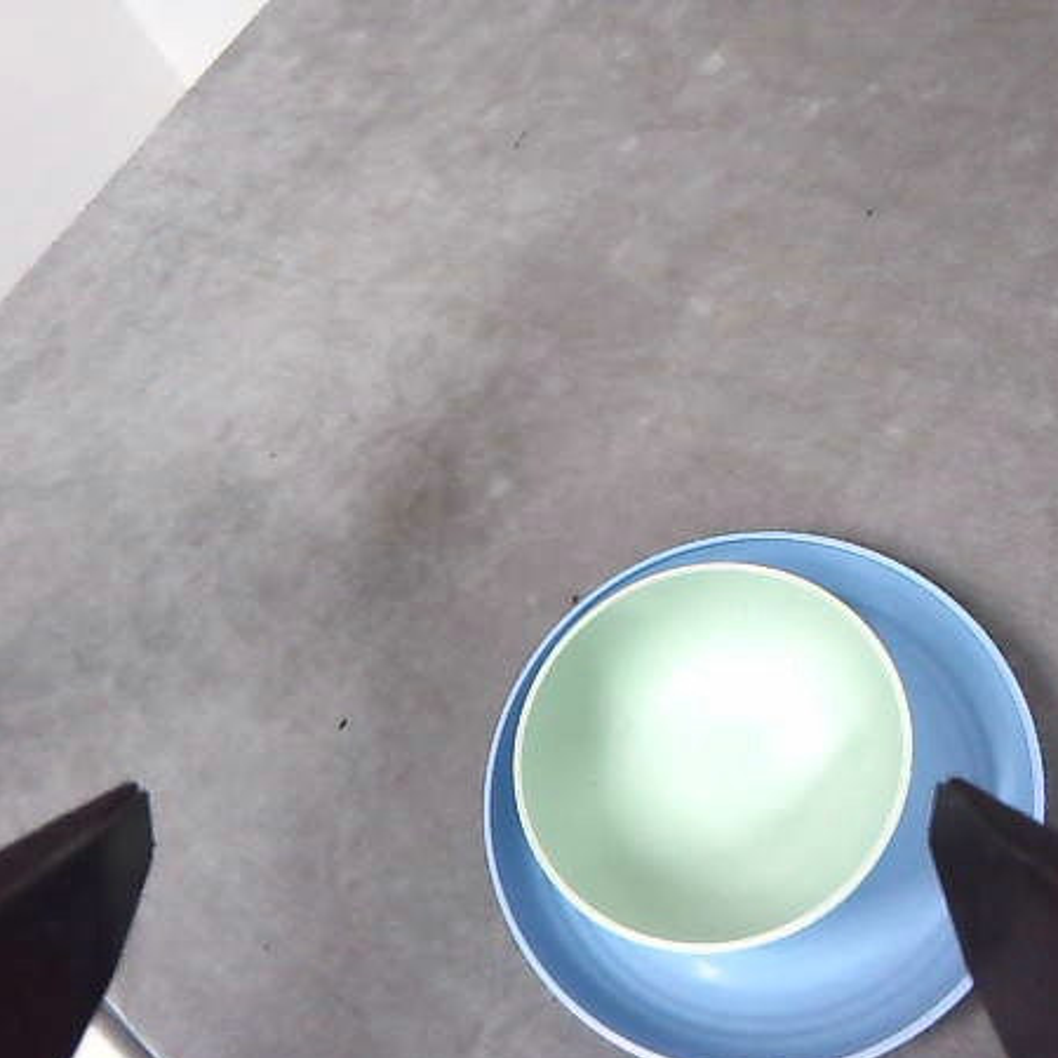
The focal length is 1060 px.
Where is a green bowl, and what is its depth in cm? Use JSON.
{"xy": [713, 765], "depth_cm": 40.7}
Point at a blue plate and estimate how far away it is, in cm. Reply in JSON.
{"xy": [807, 1005], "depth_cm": 35.5}
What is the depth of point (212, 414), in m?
0.627
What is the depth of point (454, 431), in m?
0.549
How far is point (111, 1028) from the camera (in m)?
0.455
